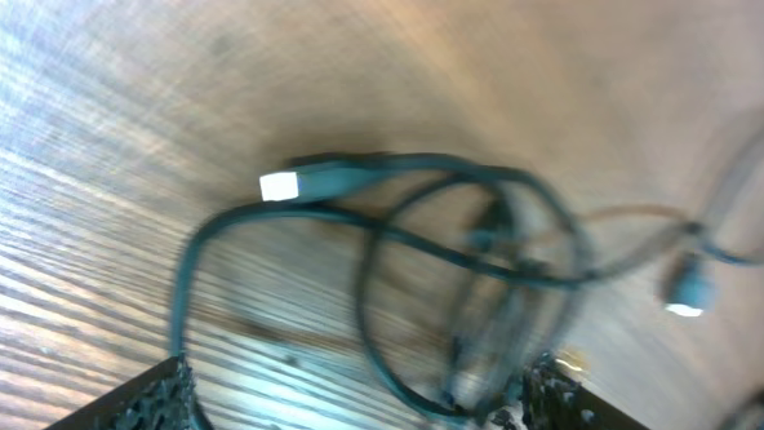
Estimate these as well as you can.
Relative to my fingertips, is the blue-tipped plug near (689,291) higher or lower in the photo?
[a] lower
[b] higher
[b]
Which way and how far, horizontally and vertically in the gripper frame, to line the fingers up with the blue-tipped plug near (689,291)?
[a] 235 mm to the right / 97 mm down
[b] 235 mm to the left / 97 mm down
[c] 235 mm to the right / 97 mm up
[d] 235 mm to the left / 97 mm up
[a]
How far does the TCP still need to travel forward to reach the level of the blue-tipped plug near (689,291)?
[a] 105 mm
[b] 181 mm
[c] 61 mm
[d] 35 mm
[b]
